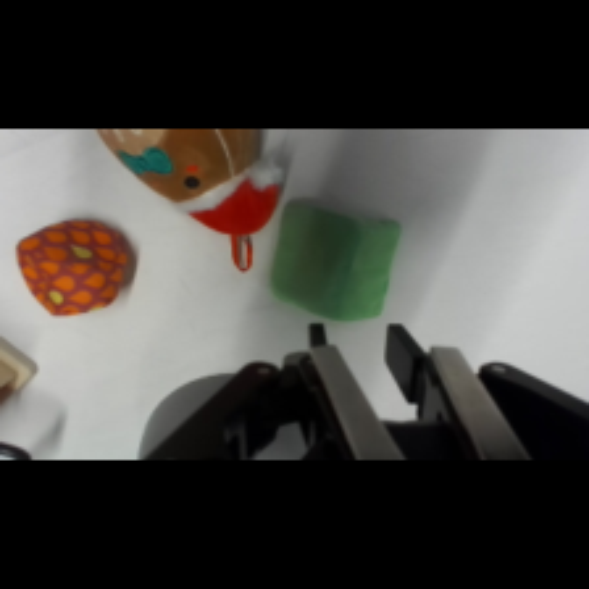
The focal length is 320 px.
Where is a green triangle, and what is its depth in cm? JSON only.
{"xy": [335, 259], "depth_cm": 23.0}
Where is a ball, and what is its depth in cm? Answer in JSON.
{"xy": [77, 264], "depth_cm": 21.3}
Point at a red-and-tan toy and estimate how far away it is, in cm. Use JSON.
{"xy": [211, 177], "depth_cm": 19.0}
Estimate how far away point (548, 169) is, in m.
0.27
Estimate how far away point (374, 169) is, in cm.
25.5
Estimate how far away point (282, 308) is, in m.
0.28
